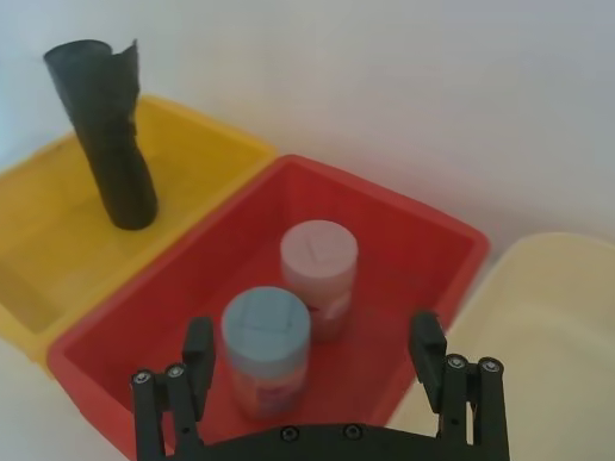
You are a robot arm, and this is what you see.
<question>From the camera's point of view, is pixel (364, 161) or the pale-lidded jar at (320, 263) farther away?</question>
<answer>I think pixel (364, 161).</answer>
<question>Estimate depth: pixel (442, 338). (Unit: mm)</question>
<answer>The camera is 158 mm from pixel (442, 338).</answer>
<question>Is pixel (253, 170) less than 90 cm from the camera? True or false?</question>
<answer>true</answer>
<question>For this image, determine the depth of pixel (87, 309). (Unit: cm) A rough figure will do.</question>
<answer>Roughly 30 cm from the viewpoint.</answer>
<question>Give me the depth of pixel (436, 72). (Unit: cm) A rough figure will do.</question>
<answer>About 37 cm.</answer>
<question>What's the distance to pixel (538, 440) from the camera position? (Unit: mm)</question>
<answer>312 mm, roughly.</answer>
